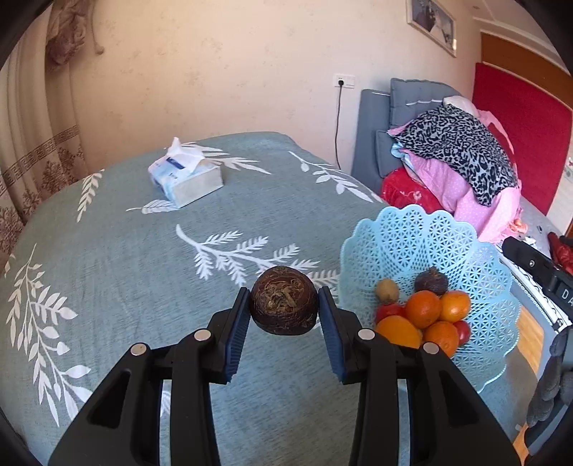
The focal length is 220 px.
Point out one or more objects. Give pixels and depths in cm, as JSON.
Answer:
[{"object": "tissue box", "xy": [186, 176], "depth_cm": 30.4}, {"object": "red fruit", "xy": [389, 310], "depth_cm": 17.3}, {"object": "teal leaf-print table", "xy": [125, 251], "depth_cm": 24.8}, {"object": "small brown fruit", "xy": [387, 291], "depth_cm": 19.1}, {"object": "light blue lattice basket", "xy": [412, 233], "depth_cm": 23.8}, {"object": "dark brown round fruit", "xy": [284, 300], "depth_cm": 10.8}]

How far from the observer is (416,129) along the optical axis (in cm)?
114.4

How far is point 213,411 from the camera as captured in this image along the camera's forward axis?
0.129 m

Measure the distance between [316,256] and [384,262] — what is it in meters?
0.080

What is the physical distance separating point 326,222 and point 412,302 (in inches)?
6.46

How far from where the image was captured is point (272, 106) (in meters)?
1.069

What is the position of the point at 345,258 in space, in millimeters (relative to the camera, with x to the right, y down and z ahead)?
(55, 19, 193)

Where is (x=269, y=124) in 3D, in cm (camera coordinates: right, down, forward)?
(-8.0, -63.0, 113.0)

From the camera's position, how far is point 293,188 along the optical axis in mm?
364

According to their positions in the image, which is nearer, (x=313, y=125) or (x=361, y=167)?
(x=313, y=125)

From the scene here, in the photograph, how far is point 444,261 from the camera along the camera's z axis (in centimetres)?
22.2

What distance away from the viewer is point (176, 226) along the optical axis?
0.288 metres

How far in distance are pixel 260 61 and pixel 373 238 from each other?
1.130 meters

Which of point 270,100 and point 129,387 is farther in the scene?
point 270,100

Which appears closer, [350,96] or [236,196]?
[236,196]

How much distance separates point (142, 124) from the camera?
0.799 m

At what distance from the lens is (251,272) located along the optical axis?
0.784ft

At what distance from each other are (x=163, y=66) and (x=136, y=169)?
73.1cm
